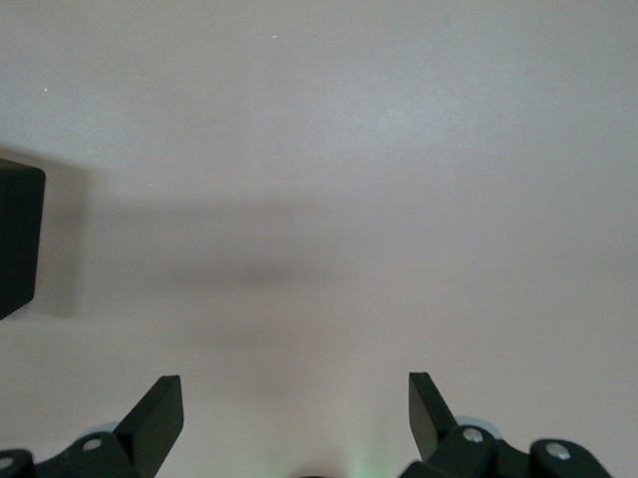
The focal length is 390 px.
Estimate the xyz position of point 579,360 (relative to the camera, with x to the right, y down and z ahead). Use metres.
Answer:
(0.427, 0.200, 0.632)

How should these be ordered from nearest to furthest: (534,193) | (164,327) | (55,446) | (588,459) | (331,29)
(588,459) < (331,29) < (534,193) < (164,327) < (55,446)

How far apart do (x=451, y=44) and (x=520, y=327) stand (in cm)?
44.6

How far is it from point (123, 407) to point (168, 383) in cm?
64.7

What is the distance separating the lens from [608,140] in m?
0.553

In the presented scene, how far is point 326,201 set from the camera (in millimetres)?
584

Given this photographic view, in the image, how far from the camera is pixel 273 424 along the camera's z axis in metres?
0.670

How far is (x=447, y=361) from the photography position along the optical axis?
25.12 inches

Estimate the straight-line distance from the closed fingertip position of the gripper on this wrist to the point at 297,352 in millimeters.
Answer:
492

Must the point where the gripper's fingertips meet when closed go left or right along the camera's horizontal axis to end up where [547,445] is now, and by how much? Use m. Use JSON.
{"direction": "right", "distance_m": 0.069}

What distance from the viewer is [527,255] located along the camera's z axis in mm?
594

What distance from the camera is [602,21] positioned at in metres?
0.519

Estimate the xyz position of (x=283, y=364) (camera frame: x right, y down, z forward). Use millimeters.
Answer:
(-63, 208, 644)

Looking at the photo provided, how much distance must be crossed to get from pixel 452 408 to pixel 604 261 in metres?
0.341

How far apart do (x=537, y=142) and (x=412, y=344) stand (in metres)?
0.361

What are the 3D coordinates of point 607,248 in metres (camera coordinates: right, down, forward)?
(0.440, 0.012, 0.588)

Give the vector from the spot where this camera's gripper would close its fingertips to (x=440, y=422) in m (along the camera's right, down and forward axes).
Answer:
(0.046, -0.005, -0.049)

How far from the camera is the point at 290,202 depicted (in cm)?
58.6

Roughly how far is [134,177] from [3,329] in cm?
35.2

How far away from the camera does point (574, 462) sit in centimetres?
9.1

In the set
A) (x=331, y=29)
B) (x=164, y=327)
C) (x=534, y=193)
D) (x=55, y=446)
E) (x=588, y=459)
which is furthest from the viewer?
(x=55, y=446)

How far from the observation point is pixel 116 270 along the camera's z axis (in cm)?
61.5

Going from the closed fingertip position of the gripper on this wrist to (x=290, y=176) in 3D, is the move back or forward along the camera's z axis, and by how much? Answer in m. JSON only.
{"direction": "forward", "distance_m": 0.413}

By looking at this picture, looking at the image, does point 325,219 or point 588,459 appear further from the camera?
point 325,219

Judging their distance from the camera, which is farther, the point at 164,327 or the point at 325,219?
the point at 164,327

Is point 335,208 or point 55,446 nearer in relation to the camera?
point 335,208

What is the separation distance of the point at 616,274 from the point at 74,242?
85.5cm
